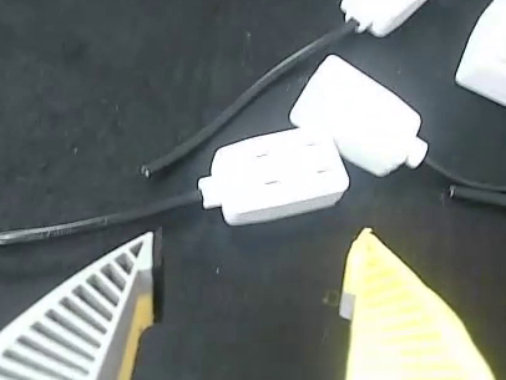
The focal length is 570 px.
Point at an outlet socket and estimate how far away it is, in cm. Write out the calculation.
Position in the image: (277, 180)
Opposite edges: (201, 193), (341, 160)
Size in the image = √((341 - 201)² + (193 - 160)²) = 144 px
True size ≈ 5.6 cm
Distance = focal length × true size / size in the image = 570 × 5.6 / 144 = 22.2 cm
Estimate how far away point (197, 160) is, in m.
0.24
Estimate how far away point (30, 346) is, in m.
0.09
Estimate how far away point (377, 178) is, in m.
0.24
